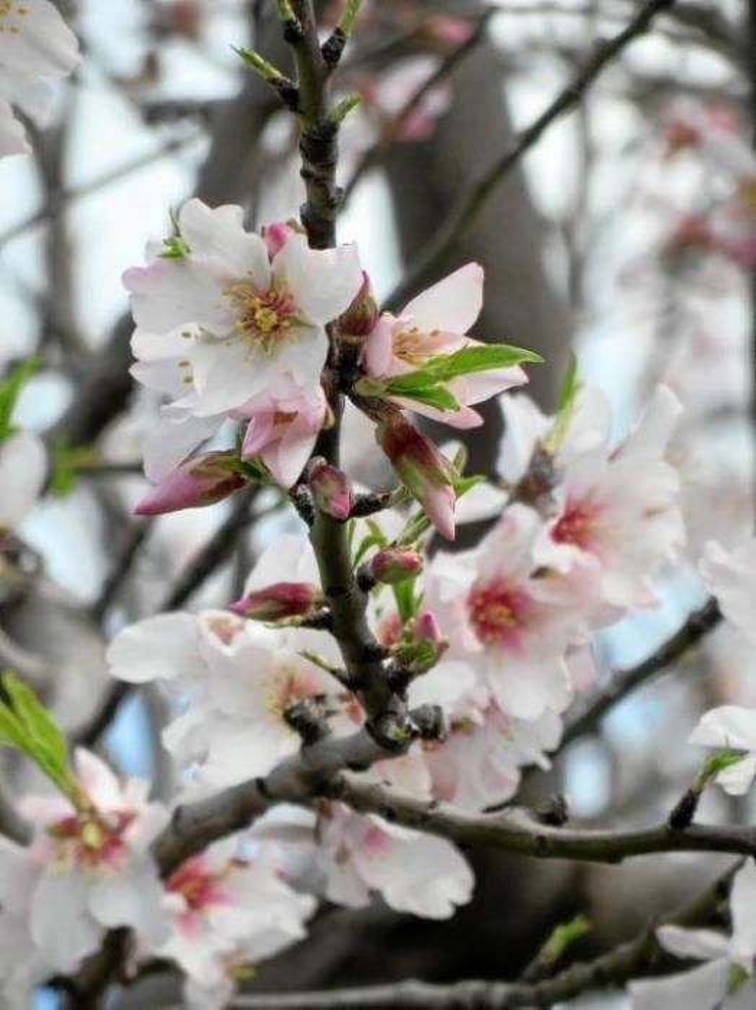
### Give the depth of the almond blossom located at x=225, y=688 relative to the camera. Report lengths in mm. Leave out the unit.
416

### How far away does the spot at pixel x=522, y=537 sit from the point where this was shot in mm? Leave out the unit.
441

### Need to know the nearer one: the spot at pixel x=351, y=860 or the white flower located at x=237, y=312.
white flower located at x=237, y=312

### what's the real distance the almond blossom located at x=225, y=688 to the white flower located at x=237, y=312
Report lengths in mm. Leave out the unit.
95

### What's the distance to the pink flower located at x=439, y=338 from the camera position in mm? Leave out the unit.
343

